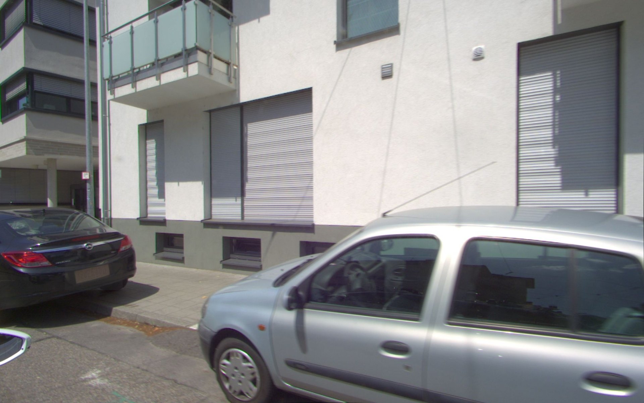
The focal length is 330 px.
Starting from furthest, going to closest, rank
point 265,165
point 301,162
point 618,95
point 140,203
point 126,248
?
point 140,203
point 265,165
point 301,162
point 126,248
point 618,95

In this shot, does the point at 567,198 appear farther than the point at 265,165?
No

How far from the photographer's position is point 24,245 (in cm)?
424

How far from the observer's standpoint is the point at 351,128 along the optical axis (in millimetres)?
5511

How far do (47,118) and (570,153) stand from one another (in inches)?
647

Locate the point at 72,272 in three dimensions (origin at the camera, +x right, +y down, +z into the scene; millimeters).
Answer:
(-3302, 824, 4351)

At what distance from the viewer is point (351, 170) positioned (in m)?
5.56

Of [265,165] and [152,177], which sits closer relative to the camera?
[265,165]

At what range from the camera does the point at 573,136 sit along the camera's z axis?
166 inches

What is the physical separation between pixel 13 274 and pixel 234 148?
4137 millimetres

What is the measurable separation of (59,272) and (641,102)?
7.32 meters

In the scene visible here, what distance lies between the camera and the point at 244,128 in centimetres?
700

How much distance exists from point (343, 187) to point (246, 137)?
8.53ft

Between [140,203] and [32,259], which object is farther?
[140,203]

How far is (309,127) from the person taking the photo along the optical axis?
6174mm

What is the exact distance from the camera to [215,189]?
295 inches

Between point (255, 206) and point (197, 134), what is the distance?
7.32 ft

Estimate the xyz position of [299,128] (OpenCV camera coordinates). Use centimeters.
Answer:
(-44, -146, 632)

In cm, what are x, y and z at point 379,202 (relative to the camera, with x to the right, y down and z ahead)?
(93, -9, 533)

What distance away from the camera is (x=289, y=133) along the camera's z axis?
643 centimetres

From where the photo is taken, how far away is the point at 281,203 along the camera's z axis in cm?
653

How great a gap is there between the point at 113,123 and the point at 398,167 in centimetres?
828

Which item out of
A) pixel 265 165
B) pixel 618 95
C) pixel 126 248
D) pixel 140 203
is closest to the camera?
pixel 618 95
